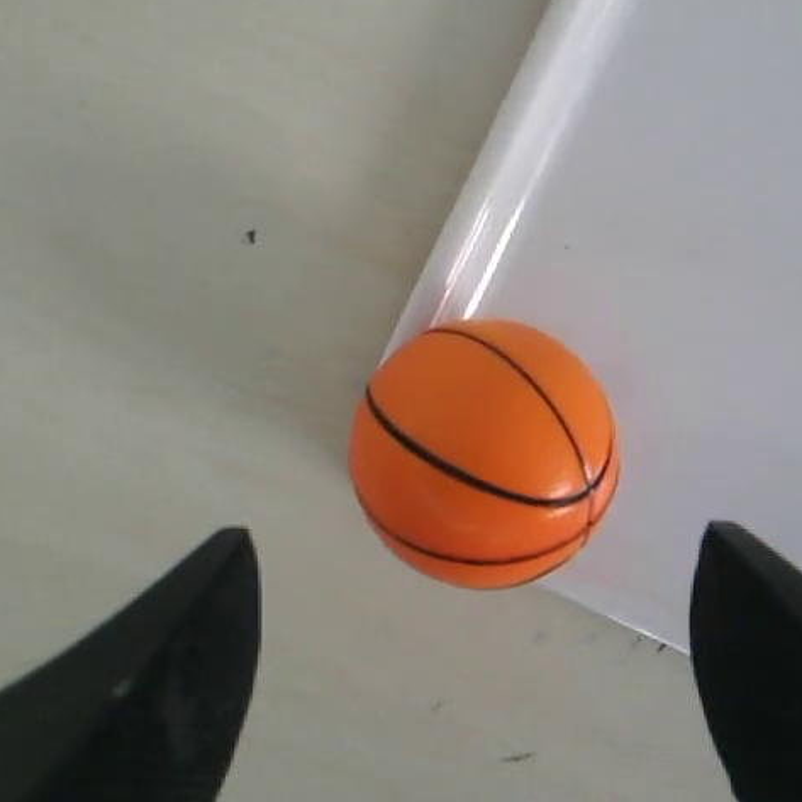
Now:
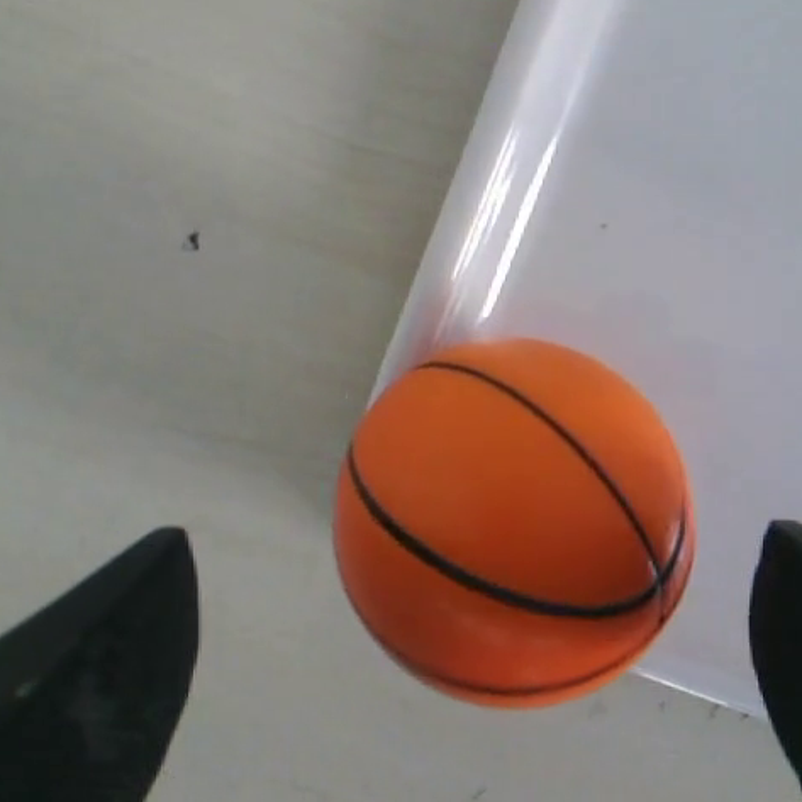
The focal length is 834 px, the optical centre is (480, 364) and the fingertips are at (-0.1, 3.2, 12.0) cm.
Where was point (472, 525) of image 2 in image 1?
[462, 438]
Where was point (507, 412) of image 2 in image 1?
[492, 364]
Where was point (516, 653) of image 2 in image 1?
[490, 531]
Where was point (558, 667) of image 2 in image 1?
[519, 544]
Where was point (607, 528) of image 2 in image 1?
[557, 449]
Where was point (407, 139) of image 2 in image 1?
[423, 172]
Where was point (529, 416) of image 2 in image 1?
[507, 367]
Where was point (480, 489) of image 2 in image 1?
[468, 413]
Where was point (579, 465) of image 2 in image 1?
[540, 403]
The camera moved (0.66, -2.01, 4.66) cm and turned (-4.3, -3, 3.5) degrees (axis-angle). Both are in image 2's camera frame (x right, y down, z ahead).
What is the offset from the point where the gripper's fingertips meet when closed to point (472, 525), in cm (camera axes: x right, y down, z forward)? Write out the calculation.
In image 1: (462, 438)
Lens distortion: small
With the camera's turn undone = (462, 438) rotated by (4.3, 3, -3.5) degrees = (508, 375)
Disparity in y = 375 - 525 = -150 px
Pixels from centre = 375 - 364 = 11 px
Depth = (focal length · move down - pixels from centre · move ahead) / disparity = (834 · (-2.01) - 11 · 4.66) / (-150) = (-1676.34 - 51.26) / (-150) = -1727.6 / (-150) = 11.5 cm
Right of the camera = (x - centre x) · depth / focal length = (472 - 480) · 11.5 / 834 = -0.1 cm
Down from the camera = (y - centre y) · depth / focal length = (525 - 364) · 11.5 / 834 = 2.2 cm
From the fingertips = (right, down, depth) - fingertips = (-0.1, 2.2, 11.5) - (-0.1, 3.2, 12.0) = (0.0, -1.0, -0.5) cm
Between the fingers? maybe
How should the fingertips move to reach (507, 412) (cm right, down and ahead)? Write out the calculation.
In image 1: (492, 364)
Lens distortion: small
With the camera's turn undone = (492, 364) rotated by (4.3, 3, -3.5) degrees = (534, 299)
Disparity in y = 299 - 412 = -113 px
Pixels from centre = 299 - 364 = -65 px
Depth = (focal length · move down - pixels from centre · move ahead) / disparity = (834 · (-2.01) - (-65) · 4.66) / (-113) = (-1676.34 - (-302.9)) / (-113) = -1373.44 / (-113) = 12.2 cm
Right of the camera = (x - centre x) · depth / focal length = (507 - 480) · 12.2 / 834 = 0.4 cm
Down from the camera = (y - centre y) · depth / focal length = (412 - 364) · 12.2 / 834 = 0.7 cm
From the fingertips = (right, down, depth) - fingertips = (0.4, 0.7, 12.2) - (-0.1, 3.2, 12.0) = (0.5, -2.5, 0.2) cm
Between the fingers? no
